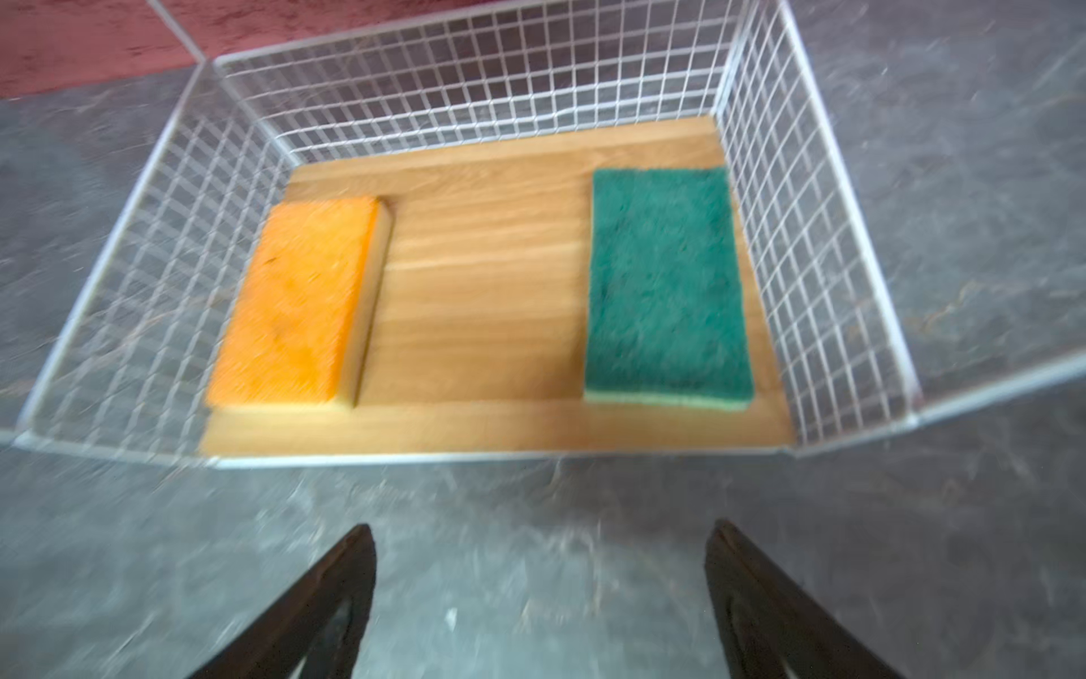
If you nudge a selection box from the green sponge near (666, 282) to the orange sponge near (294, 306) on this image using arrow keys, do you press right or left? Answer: left
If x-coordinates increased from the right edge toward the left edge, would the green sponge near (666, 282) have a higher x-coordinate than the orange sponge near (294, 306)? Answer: no
